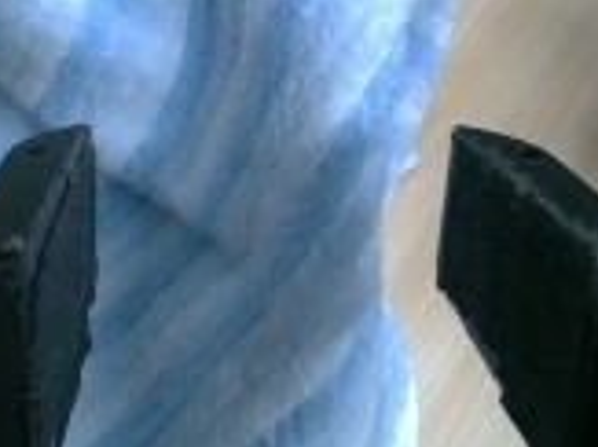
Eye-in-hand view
The distance of the point at (247, 163) from the thick hump at (232, 12) is about 2.4 centimetres.
Seen from the camera, the thick hump at (232, 12) lies at a depth of 12.4 centimetres.
Along the camera's viewing axis, the point at (108, 382) is 13.4 centimetres out.
The point at (207, 53) is farther from the camera than the point at (23, 207) by 4.9 centimetres.
The depth of the point at (155, 393) is 13.7 centimetres.
The Euclidean distance from the point at (357, 111) to the point at (23, 207) measures 5.4 centimetres.
Seen from the camera, the point at (357, 111) lies at a depth of 11.6 centimetres.
